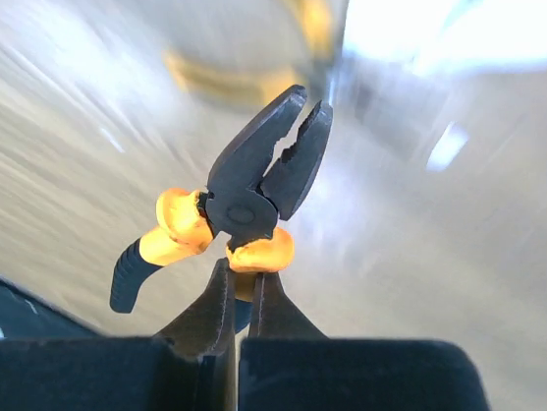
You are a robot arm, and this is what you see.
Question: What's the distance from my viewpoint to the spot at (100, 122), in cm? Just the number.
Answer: 25.5

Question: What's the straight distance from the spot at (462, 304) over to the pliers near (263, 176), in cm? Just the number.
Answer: 25.8

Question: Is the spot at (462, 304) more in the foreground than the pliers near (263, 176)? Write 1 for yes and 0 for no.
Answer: 0

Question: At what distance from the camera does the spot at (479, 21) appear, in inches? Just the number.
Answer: 8.5

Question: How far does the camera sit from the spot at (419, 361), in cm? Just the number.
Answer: 3.2

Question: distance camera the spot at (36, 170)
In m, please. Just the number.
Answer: 0.272

